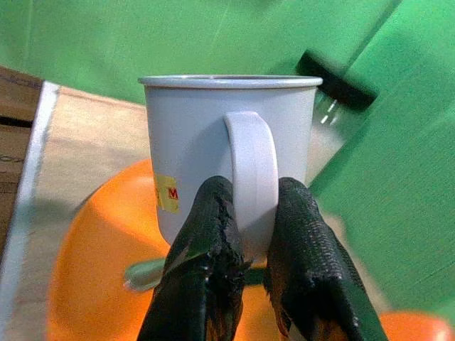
In the real world, the longest dimension of the handle located at 254,168 is about 4.7 cm.
The camera sees the mug located at 239,128 at a depth of 8.8 cm.
In reality, the handle located at 254,168 is 1.2 cm wide.
The distance from the handle located at 254,168 to the mug located at 239,128 is 1.7 cm.
